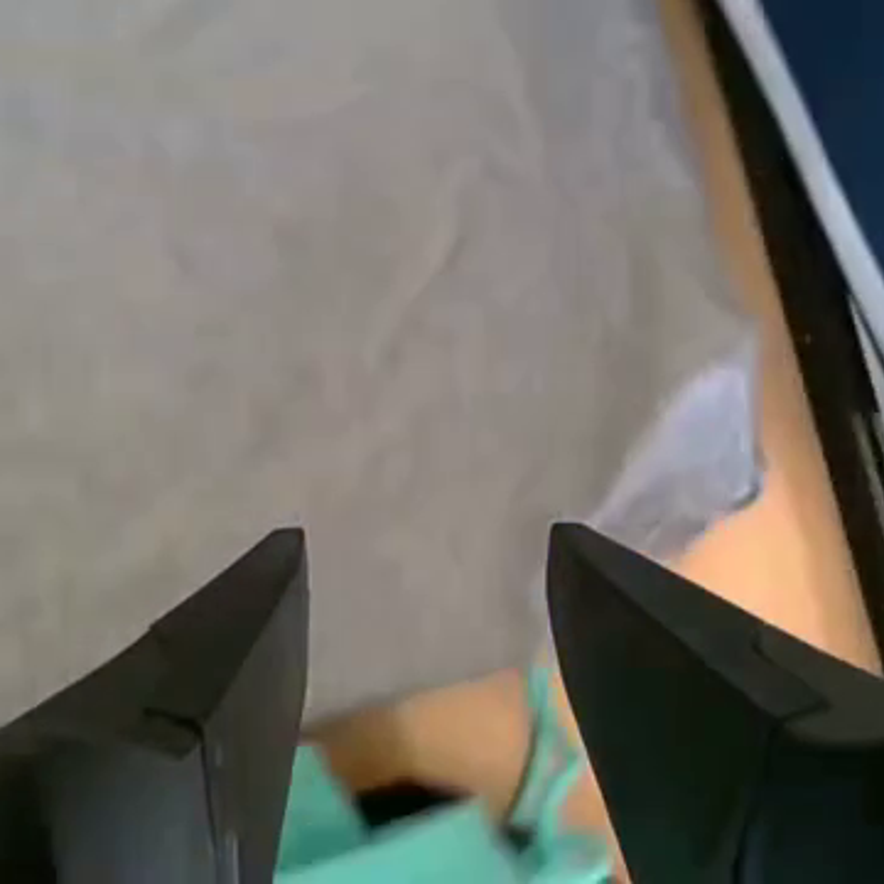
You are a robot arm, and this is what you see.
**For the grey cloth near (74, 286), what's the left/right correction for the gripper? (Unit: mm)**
108 millimetres to the left or so.

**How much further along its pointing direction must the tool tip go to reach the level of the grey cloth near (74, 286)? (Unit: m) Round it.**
Approximately 0.19 metres.

